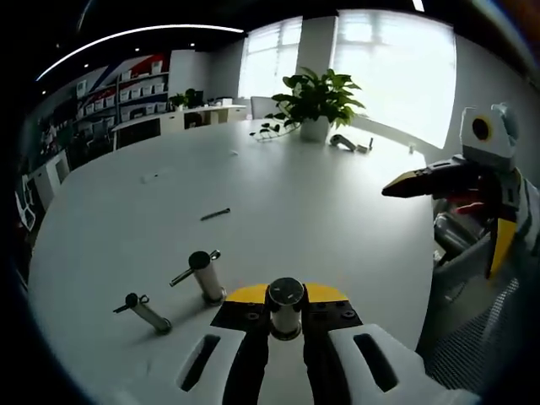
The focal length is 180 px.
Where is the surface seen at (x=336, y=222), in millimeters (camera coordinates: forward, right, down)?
(296, 92, 27)

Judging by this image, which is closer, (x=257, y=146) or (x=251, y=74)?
(x=257, y=146)

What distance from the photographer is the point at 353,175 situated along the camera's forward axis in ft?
1.606

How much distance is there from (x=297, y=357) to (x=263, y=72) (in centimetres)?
403.2

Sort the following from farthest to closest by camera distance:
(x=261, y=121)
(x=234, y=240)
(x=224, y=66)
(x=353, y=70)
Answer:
1. (x=224, y=66)
2. (x=353, y=70)
3. (x=261, y=121)
4. (x=234, y=240)

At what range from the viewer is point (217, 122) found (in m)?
3.081

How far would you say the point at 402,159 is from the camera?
0.844m

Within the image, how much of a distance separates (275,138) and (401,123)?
77.85 inches

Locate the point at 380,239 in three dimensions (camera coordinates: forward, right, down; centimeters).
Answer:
(26.8, 16.8, 5.6)

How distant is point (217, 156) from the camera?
50.2 centimetres

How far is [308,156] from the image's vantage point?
57.6 centimetres

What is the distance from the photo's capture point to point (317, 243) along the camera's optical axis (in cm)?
25.1

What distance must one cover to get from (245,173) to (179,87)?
5.250m

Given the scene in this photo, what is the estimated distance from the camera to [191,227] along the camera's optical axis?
24.7 centimetres

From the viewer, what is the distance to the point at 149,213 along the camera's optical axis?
0.258 meters

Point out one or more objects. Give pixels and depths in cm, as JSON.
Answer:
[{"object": "upright metal pin", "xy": [285, 303], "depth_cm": 8.3}]

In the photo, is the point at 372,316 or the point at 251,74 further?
the point at 251,74

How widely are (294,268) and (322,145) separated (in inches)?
25.62
